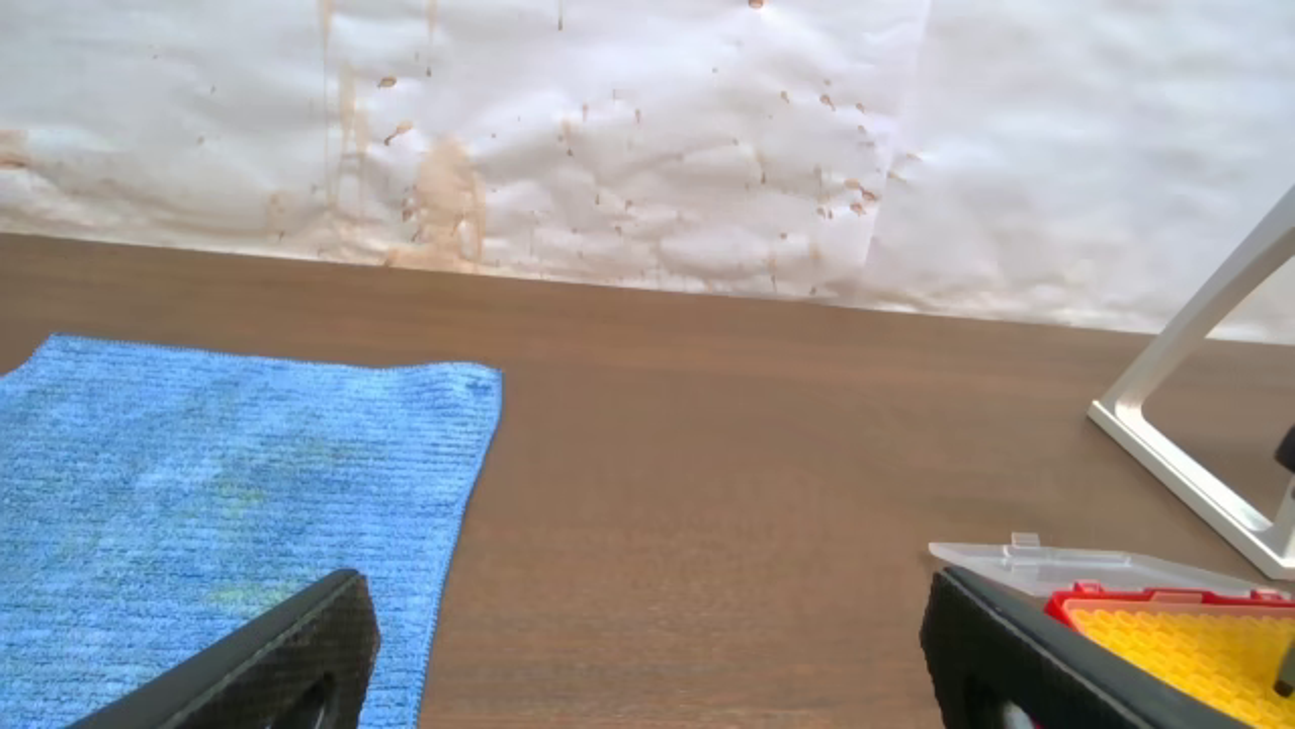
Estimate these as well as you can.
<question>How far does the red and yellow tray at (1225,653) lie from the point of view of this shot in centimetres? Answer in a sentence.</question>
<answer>The distance between the lens and the red and yellow tray at (1225,653) is 25.9cm.</answer>
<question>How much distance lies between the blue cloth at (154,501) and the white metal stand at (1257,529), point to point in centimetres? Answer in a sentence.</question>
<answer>The Euclidean distance from the blue cloth at (154,501) to the white metal stand at (1257,529) measures 60.5cm.</answer>
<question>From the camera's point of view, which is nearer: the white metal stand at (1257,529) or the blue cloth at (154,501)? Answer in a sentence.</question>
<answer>The nearer to the camera, of the white metal stand at (1257,529) and the blue cloth at (154,501), is the blue cloth.</answer>
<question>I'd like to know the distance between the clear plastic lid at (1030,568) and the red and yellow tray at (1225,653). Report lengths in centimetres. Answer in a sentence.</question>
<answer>Taking depth into account, the clear plastic lid at (1030,568) and the red and yellow tray at (1225,653) are 9.1cm apart.</answer>
